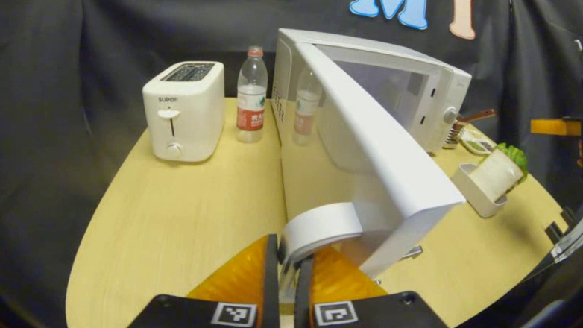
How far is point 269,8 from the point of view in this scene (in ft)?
1.867

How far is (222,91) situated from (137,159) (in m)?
0.273

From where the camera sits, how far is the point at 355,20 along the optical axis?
649 mm

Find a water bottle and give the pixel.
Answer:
[251, 95]

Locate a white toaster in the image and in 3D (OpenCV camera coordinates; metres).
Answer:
[182,110], at (-0.195, -0.103, 0.383)

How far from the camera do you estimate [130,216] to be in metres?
0.326

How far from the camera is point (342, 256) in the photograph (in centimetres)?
11.7

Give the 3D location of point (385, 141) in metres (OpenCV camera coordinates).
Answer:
(0.051, -0.013, 0.121)

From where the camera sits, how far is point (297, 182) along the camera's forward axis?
1.009 feet

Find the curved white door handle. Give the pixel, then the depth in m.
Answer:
[320,227], 0.117 m

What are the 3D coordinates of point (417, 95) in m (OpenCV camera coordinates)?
(0.316, -0.184, 0.511)

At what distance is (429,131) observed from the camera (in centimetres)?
54.4

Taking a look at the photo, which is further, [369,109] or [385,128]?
[369,109]

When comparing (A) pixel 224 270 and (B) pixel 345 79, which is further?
(B) pixel 345 79

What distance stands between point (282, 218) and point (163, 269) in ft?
0.693

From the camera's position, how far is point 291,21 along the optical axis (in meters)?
0.614

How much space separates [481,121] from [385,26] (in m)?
0.746

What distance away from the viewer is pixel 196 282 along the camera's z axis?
10.49 inches

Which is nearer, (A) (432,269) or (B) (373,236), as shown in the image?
(B) (373,236)

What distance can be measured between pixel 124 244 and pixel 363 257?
1.134 feet
